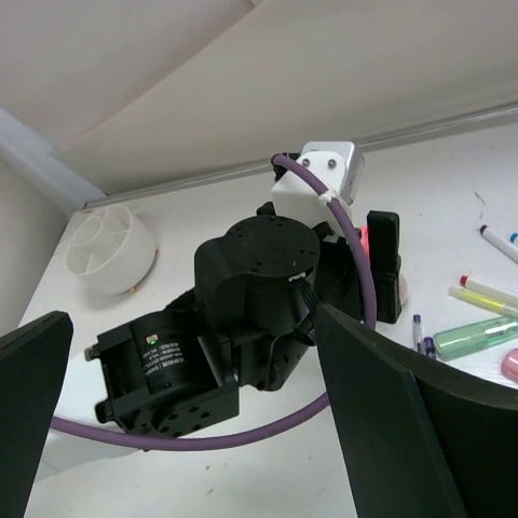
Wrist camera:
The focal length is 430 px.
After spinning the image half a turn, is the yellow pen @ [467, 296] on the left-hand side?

Yes.

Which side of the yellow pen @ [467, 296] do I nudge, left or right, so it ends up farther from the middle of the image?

Left.

